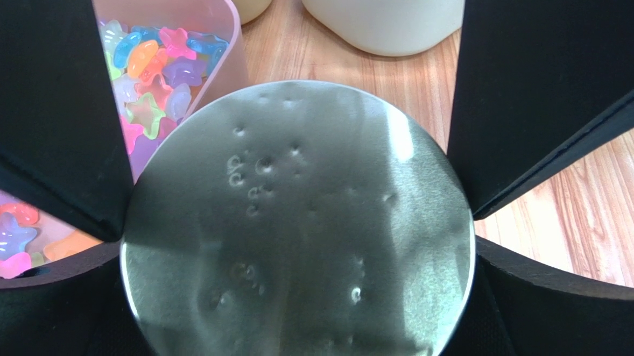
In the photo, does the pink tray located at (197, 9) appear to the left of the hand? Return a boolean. true
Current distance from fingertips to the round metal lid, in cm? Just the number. 7.5
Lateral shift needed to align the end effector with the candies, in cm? 7.6 left
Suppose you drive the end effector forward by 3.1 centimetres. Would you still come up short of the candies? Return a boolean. true
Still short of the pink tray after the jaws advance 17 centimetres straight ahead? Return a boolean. false
